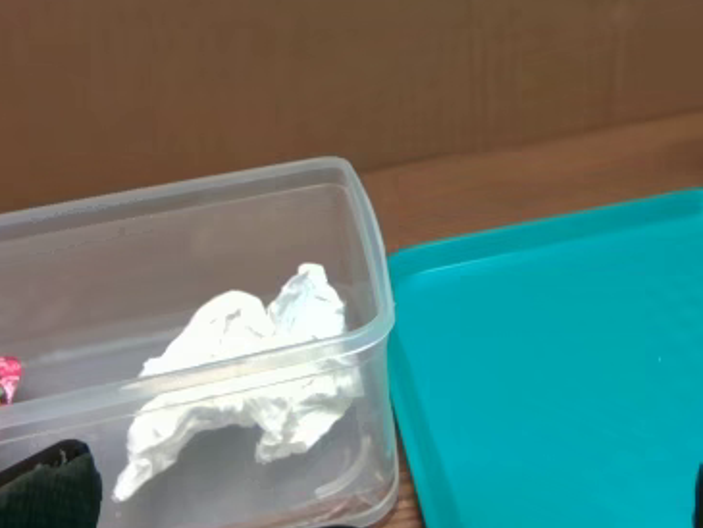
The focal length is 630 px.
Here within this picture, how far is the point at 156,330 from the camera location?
43.0 centimetres

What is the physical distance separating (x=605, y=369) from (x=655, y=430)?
0.048 m

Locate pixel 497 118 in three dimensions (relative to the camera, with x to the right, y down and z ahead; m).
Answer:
(0.145, -0.143, 0.606)

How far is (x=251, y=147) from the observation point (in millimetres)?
594

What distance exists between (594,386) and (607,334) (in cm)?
4.6

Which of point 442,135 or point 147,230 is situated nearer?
point 147,230

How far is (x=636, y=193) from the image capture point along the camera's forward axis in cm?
50.4

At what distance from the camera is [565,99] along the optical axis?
0.603 meters

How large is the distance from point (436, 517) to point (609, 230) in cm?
27.2

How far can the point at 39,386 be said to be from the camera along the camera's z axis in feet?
1.319

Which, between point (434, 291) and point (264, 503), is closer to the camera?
point (264, 503)

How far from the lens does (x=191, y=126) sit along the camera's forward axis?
0.578 meters

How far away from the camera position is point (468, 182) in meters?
0.571

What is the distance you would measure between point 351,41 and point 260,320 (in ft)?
1.039

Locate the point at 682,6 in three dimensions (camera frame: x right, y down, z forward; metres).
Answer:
(0.317, -0.246, 0.569)

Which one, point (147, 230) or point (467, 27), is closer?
point (147, 230)

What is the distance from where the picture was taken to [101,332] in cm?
42.4

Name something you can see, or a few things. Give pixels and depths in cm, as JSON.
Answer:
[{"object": "tub", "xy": [372, 322], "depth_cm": 23.7}, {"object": "napkin", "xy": [245, 386], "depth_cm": 23.8}]
